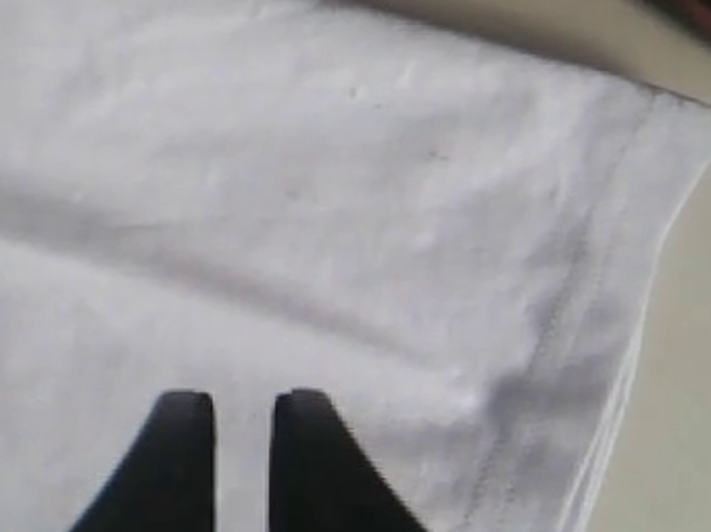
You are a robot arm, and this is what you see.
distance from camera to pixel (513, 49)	27.4 centimeters
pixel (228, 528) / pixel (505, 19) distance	14.9 centimeters
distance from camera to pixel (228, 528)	25.6 centimeters
